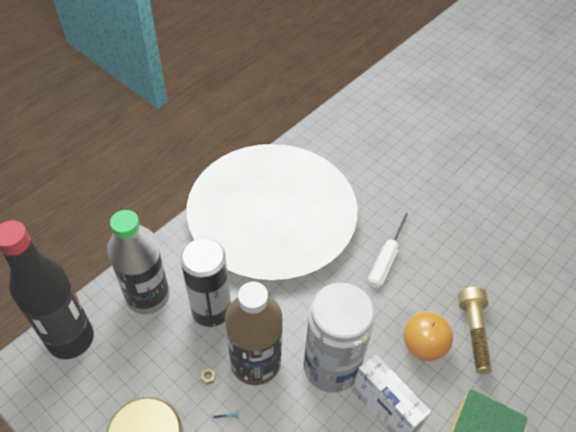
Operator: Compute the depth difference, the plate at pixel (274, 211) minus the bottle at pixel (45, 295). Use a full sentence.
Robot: The depth gap between the bottle at pixel (45, 295) and the farther plate at pixel (274, 211) is 10.1 inches.
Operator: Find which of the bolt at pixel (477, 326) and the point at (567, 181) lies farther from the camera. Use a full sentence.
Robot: Out of the bolt at pixel (477, 326) and the point at (567, 181), the one further from the camera is the point at (567, 181).
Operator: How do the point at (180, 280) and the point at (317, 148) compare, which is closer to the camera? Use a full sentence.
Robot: Of the point at (317, 148) and the point at (180, 280), the one nearer the lens is the point at (180, 280).
